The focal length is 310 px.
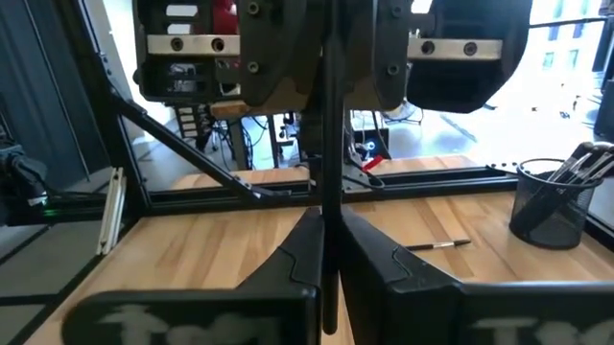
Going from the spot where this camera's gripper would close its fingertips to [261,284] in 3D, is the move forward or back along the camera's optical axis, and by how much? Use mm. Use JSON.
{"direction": "back", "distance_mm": 50}

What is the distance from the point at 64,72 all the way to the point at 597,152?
3.623 m

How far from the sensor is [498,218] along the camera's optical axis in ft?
1.616

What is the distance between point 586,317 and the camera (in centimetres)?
3.6

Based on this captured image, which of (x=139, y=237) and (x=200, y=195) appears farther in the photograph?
(x=200, y=195)

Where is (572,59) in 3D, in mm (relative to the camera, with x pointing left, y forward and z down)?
(-2982, 3452, -1231)

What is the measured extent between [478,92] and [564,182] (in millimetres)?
364

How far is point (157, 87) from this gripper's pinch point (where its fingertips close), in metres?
0.110

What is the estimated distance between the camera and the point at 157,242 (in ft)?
1.732

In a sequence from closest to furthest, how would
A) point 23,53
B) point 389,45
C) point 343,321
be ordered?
point 389,45, point 343,321, point 23,53

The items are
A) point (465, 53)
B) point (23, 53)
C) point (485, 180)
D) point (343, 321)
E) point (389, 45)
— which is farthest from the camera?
point (23, 53)

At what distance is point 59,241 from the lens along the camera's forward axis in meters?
0.562

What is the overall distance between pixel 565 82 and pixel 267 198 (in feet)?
14.110

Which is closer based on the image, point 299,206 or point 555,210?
point 555,210

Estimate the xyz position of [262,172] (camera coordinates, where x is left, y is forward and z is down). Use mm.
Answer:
(99, 732, 6)

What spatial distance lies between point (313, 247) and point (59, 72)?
3.580 m

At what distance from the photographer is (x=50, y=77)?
2707mm

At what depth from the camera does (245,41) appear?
12.3 cm

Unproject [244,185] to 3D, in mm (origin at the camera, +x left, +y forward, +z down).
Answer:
(112, 580, 28)

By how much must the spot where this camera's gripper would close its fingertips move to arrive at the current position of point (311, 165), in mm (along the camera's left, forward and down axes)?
(-1, 455, -28)

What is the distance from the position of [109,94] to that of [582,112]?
405.3cm

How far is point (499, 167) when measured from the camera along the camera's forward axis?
60.2 centimetres

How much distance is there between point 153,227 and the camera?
57.5cm

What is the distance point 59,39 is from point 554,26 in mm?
4998

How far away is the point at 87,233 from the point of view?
0.578 metres

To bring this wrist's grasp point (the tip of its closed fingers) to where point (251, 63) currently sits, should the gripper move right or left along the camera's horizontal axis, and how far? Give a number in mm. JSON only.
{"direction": "left", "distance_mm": 32}

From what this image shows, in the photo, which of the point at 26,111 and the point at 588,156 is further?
the point at 26,111
